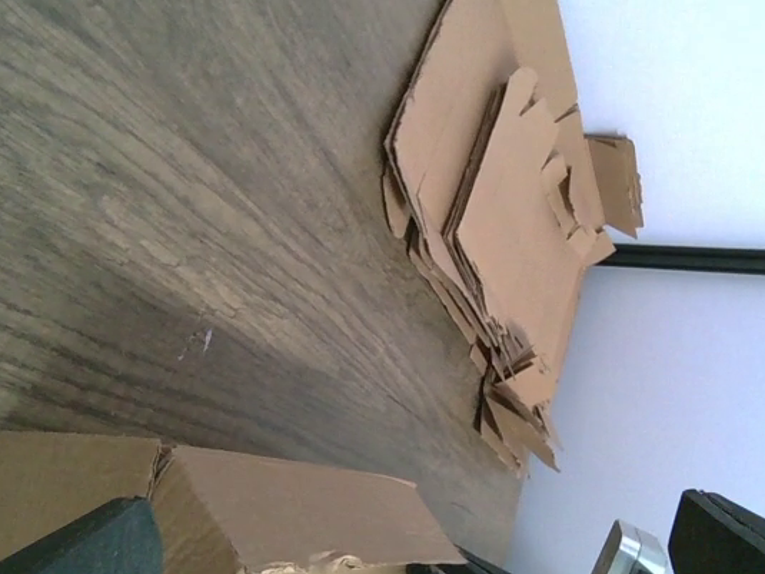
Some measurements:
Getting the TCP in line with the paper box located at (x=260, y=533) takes 0.045 m left and 0.053 m down.
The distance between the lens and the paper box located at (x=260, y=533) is 0.164 m.
